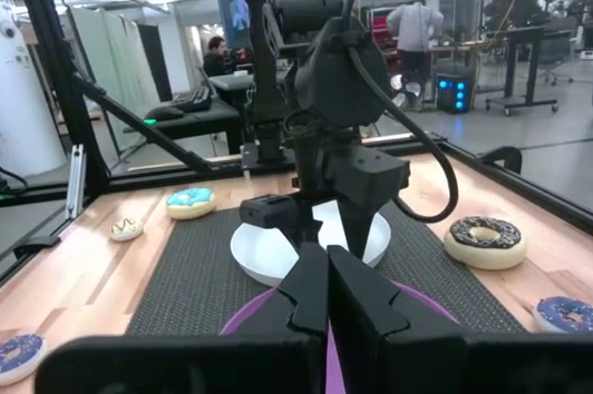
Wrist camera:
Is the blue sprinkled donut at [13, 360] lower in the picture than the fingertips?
yes

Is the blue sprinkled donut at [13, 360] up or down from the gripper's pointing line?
down

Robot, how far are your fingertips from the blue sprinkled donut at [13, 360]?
~0.347 m

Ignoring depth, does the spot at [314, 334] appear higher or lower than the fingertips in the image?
lower

